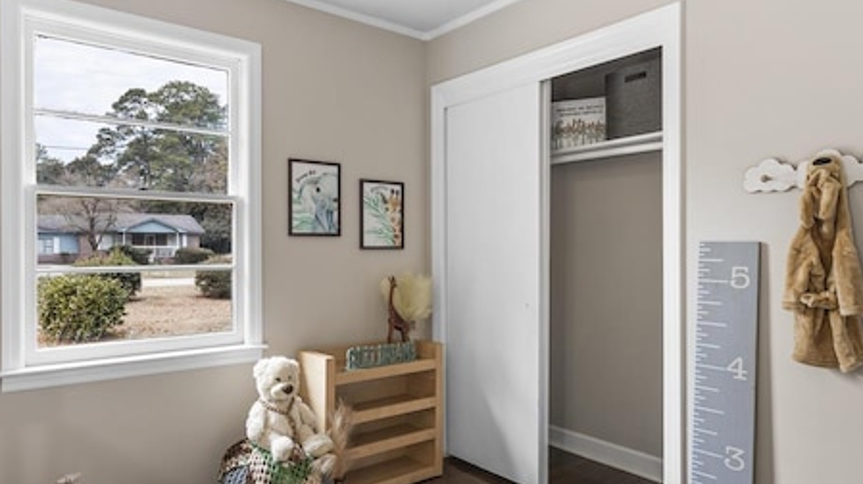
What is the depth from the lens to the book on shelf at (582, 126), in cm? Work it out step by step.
Opposite edges: (551, 123), (606, 123)
Actual size parallel to the image plane ≈ 30.6 cm
Apparent size = 606 - 551 = 55 px
Focal length ≈ 570 px
Distance from the camera = focal length * actual size / apparent size = 570 * 30.6 / 55 = 317.1 cm
